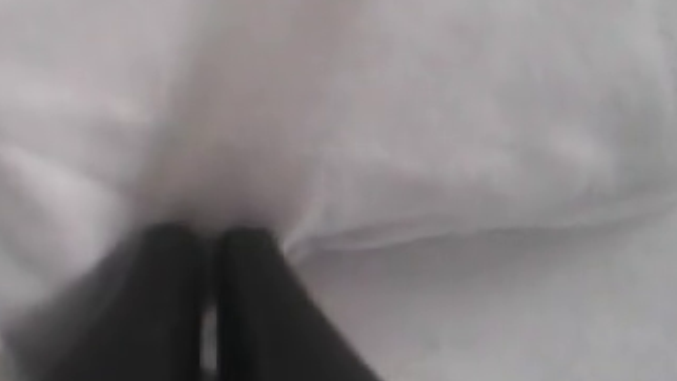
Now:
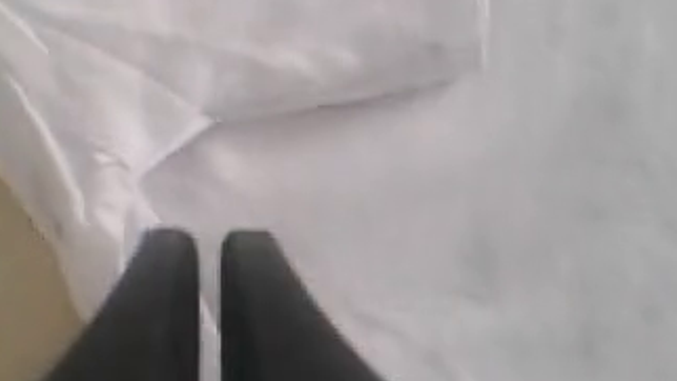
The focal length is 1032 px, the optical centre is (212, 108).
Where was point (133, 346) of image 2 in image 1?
on the gripper
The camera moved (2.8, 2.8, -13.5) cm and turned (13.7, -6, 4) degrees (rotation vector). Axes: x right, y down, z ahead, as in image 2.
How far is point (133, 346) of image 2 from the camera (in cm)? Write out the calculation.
Match in image 1: it moves with the camera, so can't triangulate
Depth ≈ 9.0 cm
